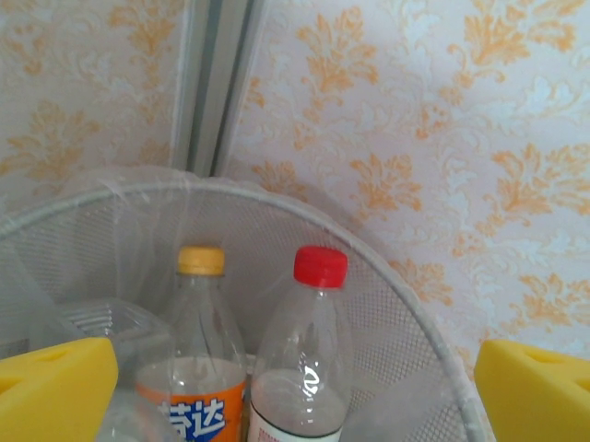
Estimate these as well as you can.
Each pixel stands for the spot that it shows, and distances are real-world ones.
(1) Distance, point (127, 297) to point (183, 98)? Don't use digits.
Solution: Fifteen centimetres
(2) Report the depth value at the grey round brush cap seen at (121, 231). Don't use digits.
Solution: No grey round brush cap in view
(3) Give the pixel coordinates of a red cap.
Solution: (321, 266)
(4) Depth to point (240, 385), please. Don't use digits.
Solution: Twenty-three centimetres
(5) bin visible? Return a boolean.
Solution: True
